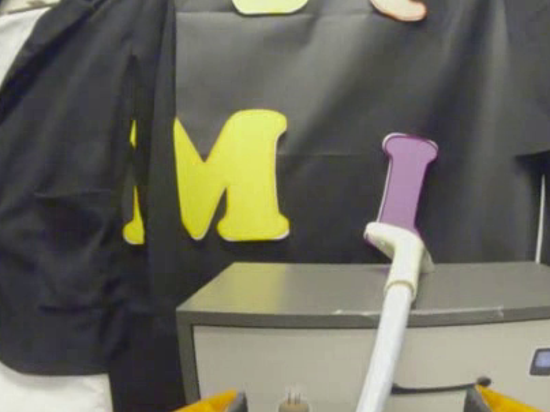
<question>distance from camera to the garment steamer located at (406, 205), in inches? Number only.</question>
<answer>38.3</answer>
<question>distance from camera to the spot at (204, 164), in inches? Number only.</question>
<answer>37.4</answer>
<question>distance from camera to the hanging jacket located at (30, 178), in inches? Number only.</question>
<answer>19.4</answer>
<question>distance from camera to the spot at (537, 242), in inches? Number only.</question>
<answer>35.2</answer>
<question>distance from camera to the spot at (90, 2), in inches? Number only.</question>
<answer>21.2</answer>
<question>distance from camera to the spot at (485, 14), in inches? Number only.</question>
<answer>37.2</answer>
